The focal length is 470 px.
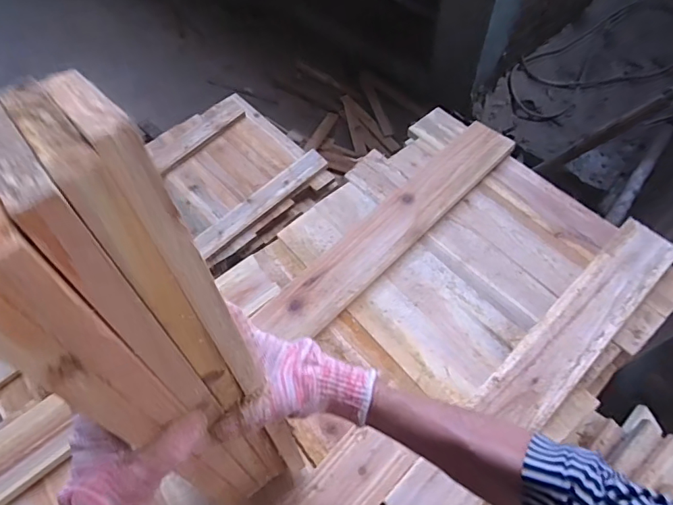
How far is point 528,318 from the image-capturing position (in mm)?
664

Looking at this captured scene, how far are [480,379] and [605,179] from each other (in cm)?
218.9

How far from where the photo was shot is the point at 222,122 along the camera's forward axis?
4.699 ft

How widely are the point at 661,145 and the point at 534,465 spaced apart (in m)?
2.64

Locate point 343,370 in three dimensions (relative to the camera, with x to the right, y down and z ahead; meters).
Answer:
(0.006, 0.105, 0.412)

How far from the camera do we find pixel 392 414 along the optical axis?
1.304 feet

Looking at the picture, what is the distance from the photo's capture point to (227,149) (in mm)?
1400

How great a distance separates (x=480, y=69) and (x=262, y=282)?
2.14 m

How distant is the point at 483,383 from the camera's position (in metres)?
0.61

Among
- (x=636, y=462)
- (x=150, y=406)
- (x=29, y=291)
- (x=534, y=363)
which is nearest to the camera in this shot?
(x=29, y=291)

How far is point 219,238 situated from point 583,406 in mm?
902

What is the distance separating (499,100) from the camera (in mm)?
2162

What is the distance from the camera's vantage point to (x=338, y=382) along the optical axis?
0.41 metres

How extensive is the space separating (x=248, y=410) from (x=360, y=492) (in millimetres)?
247

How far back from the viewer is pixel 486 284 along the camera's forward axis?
27.55 inches

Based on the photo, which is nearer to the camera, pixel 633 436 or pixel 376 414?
pixel 376 414

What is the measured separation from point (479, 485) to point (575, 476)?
7.6cm

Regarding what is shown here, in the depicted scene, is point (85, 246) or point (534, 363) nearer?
point (85, 246)

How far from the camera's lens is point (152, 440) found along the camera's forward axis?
315 millimetres

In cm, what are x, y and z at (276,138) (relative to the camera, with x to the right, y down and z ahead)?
(-18.3, -34.9, 142.0)

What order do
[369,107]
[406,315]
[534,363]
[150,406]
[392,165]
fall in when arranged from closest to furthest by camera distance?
[150,406] < [534,363] < [406,315] < [392,165] < [369,107]

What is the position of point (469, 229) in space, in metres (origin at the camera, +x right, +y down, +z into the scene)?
(0.212, -0.036, 0.748)

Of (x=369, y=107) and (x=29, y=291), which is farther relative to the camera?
(x=369, y=107)
